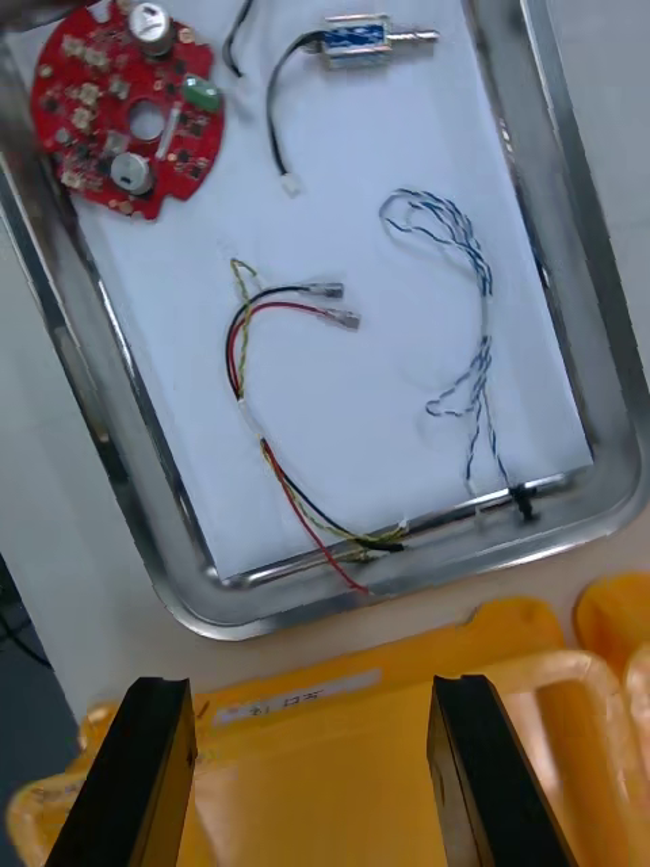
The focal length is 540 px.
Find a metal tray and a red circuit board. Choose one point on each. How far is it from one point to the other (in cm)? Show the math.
Metal tray: at (520, 58), depth ≈ 23.0 cm
Red circuit board: at (84, 91), depth ≈ 24.9 cm
Offset in the image plane ≈ 19.8 cm
Depth offset = 24.9 - 23.0 = 1.9 cm
Total distance = √(offset in the image plane² + depth offset²) = √(19.8² + 1.9²) = 19.9 cm
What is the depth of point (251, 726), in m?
0.253
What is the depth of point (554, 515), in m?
0.267
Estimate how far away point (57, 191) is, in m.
0.265
